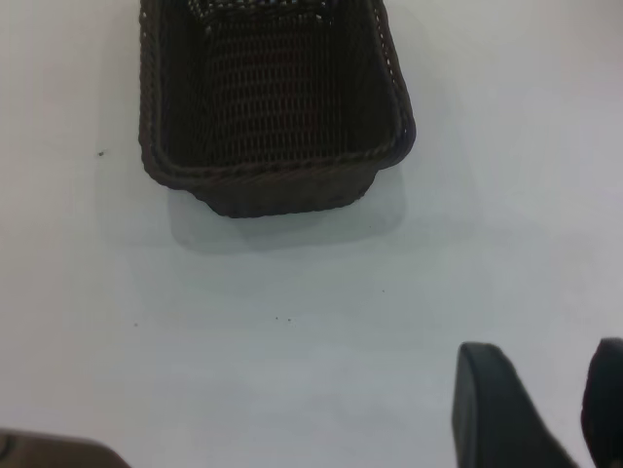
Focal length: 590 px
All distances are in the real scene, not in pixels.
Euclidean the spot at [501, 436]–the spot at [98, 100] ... 0.55 m
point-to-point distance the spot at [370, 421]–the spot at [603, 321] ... 0.20 m
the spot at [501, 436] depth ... 0.09 m
